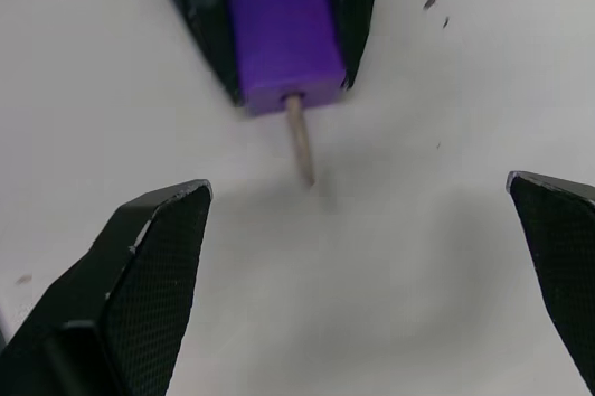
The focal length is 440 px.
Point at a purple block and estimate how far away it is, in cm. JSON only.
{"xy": [287, 49], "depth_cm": 11.9}
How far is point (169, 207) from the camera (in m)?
0.078
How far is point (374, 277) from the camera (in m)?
0.135
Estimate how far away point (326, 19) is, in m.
0.121
